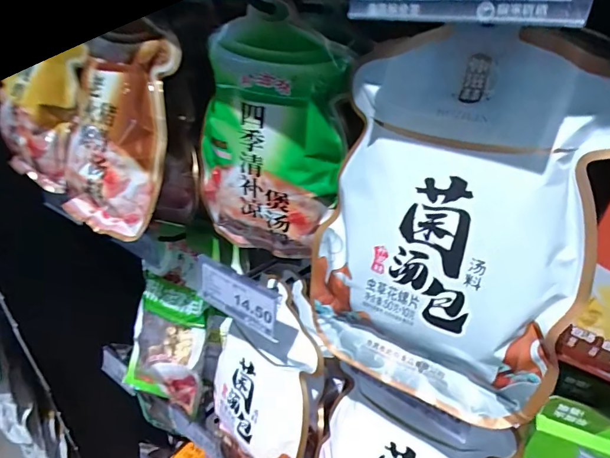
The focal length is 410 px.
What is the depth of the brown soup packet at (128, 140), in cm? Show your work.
Opposite edges: (150, 39), (120, 239)
Real size ≈ 19.0 cm
Size in the image = √((150 − 120)² + (239 − 39)²) = 202 px
Distance from the camera = focal length × real size / size in the image = 410 × 19.0 / 202 = 38.6 cm
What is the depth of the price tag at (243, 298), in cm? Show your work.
Opposite edges: (201, 255), (277, 342)
Real size ≈ 10.8 cm
Size in the image = √((277 − 201)² + (342 − 255)²) = 116 px
Distance from the camera = focal length × real size / size in the image = 410 × 10.8 / 116 = 38.2 cm
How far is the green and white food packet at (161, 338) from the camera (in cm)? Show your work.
Opposite edges: (181, 286), (161, 397)
Real size ≈ 14.6 cm
Size in the image = √((181 − 161)² + (397 − 286)²) = 113 px
Distance from the camera = focal length × real size / size in the image = 410 × 14.6 / 113 = 53.0 cm
